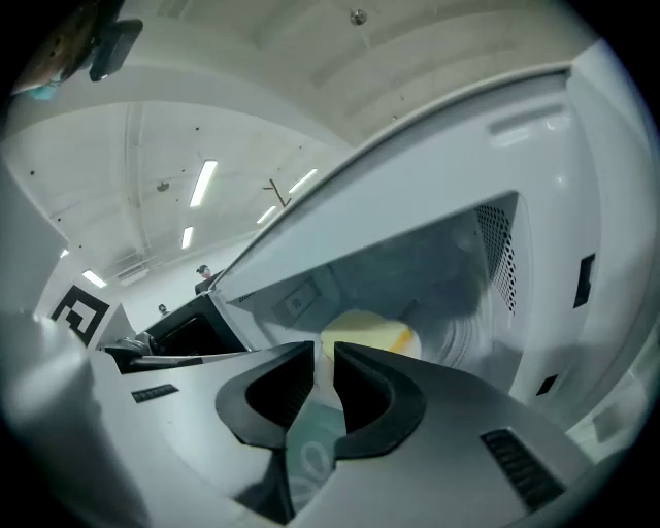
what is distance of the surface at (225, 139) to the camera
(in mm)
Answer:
It's 2190 millimetres away.
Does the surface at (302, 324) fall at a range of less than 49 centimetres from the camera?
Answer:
yes
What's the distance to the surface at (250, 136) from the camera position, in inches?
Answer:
Looks like 96.4 inches.
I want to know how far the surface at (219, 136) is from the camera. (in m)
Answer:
About 2.053 metres from the camera.
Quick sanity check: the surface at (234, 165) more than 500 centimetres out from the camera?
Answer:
no
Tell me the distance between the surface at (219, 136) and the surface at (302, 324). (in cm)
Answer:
Around 360.7 centimetres.
